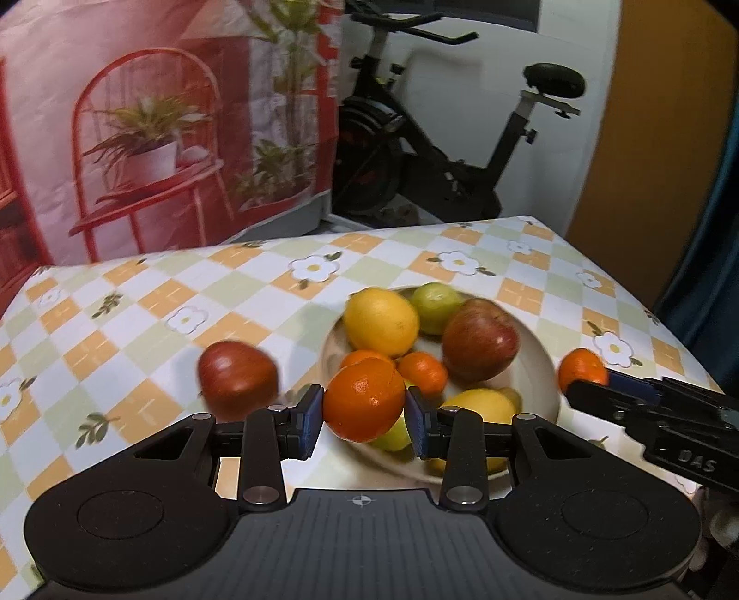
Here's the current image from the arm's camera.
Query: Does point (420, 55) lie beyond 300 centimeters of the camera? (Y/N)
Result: N
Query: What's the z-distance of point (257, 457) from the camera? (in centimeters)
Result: 7.4
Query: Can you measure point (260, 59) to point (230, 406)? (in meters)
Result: 0.964
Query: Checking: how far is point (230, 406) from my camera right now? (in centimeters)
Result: 20.1
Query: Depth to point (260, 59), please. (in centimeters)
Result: 74.4
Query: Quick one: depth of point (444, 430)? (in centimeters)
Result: 10.3
